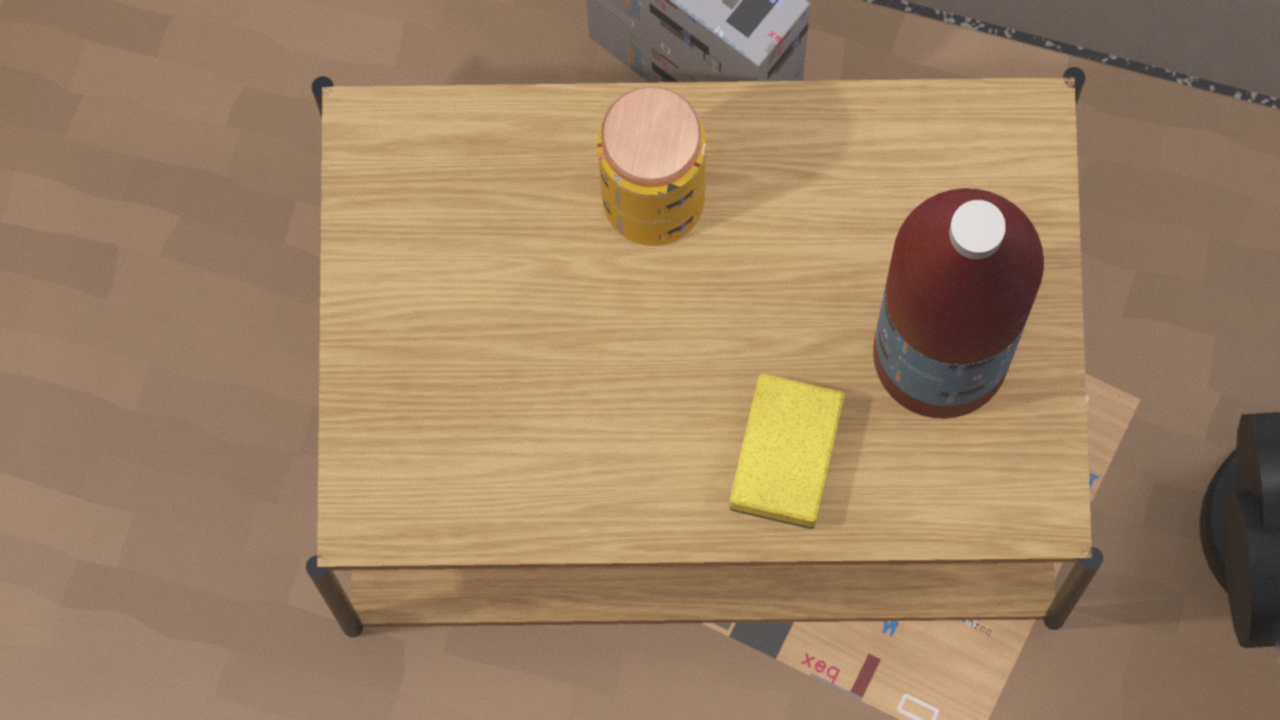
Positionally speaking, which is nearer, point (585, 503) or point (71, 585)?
point (585, 503)

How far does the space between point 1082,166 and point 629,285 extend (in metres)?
0.435

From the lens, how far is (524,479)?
7.700ft

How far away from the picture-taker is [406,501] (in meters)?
2.345

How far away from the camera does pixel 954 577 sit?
256.8 centimetres

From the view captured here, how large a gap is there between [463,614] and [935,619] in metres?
0.329

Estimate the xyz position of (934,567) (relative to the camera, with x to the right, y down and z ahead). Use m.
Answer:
(0.205, 0.145, 2.569)

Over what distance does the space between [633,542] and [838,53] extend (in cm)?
49.7

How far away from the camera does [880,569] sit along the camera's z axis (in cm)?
256.9

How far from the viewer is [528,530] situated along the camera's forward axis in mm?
2340

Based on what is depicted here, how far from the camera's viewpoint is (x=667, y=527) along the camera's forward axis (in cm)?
233.9

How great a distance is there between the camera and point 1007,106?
2.398 m

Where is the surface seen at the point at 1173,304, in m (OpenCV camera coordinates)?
(0.380, -0.040, 2.625)

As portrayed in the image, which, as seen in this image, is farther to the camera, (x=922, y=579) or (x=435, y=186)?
(x=922, y=579)

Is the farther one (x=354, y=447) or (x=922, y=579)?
(x=922, y=579)

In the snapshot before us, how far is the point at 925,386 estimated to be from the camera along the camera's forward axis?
2.273m

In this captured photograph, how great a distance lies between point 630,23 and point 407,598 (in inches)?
16.89
